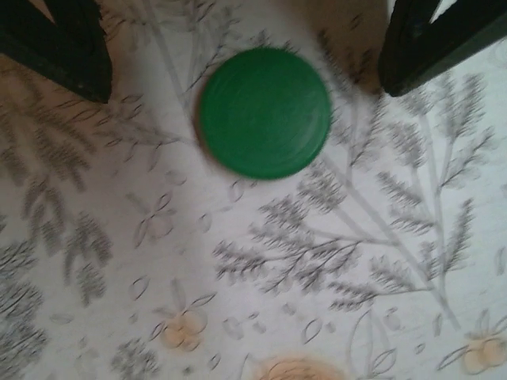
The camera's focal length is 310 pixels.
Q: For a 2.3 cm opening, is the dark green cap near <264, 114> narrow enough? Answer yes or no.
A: no
